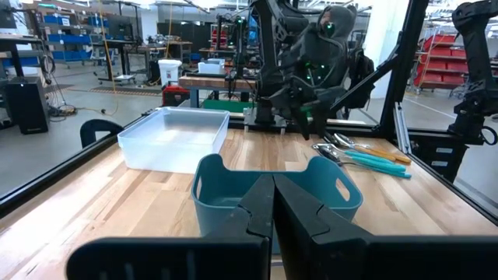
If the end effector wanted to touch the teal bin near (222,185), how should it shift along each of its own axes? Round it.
left: 2 inches; down: 6 inches; forward: 10 inches
